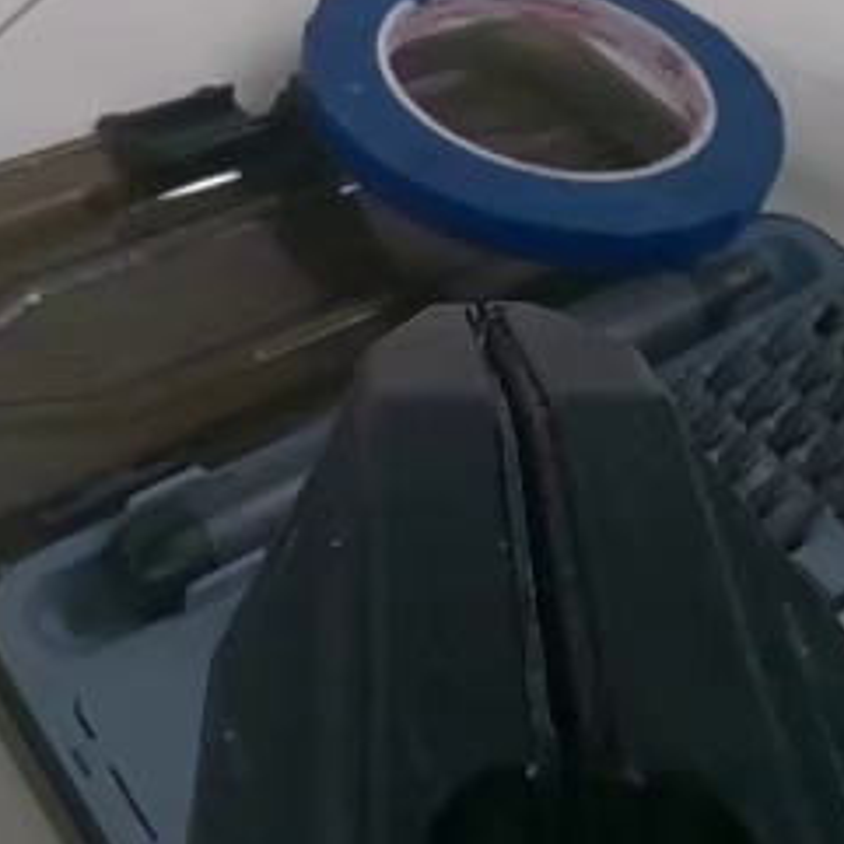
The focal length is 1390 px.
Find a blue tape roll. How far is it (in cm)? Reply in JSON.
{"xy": [670, 211], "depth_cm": 28.7}
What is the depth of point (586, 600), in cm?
6.4
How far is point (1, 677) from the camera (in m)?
0.204
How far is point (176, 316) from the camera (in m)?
0.274
